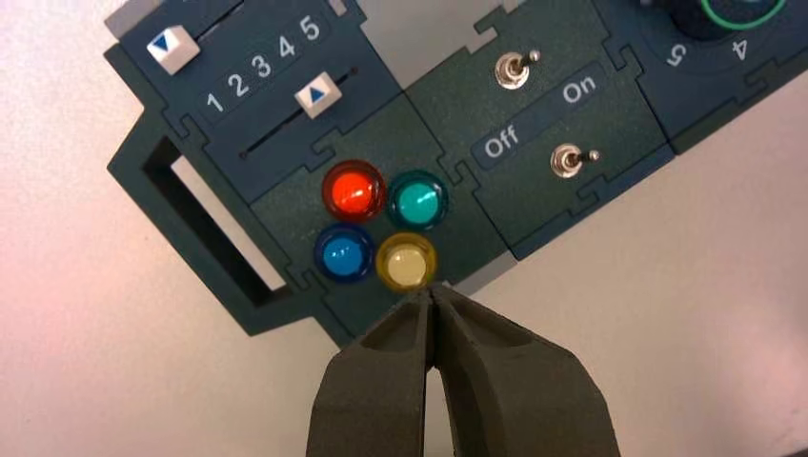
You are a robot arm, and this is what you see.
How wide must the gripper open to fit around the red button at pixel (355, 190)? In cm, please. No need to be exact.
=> 3 centimeters.
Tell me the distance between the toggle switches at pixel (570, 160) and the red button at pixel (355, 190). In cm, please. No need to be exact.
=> 11 centimeters.
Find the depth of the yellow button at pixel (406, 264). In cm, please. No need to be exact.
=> 21 centimeters.
